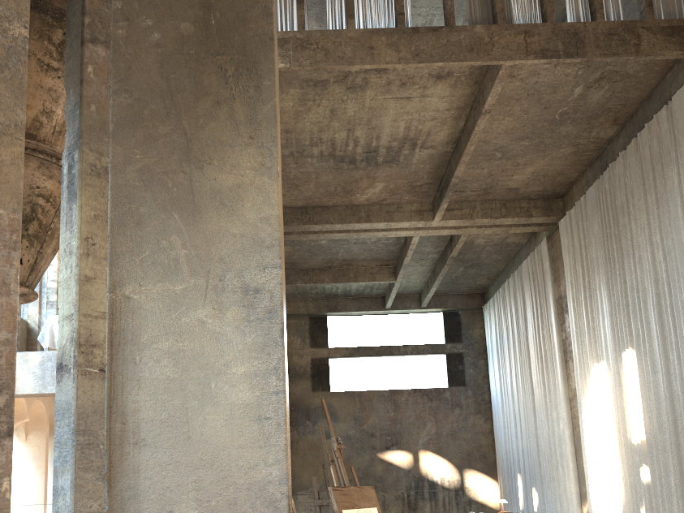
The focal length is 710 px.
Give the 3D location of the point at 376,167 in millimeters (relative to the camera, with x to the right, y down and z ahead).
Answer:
(840, -2126, 17996)

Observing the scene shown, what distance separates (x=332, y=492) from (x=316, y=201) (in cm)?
1594

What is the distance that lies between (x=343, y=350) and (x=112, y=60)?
2397 cm

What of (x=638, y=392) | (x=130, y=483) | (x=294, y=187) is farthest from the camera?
(x=294, y=187)

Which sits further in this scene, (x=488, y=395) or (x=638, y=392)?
(x=488, y=395)

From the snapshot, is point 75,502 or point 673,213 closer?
point 75,502

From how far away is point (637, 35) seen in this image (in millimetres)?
13382

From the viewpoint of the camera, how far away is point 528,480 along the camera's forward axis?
22.5 m

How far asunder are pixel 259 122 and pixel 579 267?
15300 mm

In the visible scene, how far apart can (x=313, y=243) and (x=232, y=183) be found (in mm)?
18000

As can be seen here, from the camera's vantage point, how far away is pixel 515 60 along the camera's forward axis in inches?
517

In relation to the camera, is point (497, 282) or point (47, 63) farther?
point (497, 282)

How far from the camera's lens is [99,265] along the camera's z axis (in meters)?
5.73

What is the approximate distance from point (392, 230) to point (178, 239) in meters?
16.3

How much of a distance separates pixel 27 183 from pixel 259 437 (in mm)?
4223

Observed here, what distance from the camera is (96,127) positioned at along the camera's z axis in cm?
608

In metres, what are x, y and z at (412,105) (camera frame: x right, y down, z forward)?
(1.44, -3.06, 15.41)

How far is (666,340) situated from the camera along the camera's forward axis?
14.2 metres

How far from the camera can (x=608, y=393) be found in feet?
55.0

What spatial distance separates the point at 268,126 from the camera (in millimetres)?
4822

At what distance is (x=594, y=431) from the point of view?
17467mm

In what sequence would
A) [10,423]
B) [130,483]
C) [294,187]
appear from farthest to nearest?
[294,187], [130,483], [10,423]

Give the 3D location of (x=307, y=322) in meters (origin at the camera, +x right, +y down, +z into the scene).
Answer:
(-1.40, 2.65, 28.62)
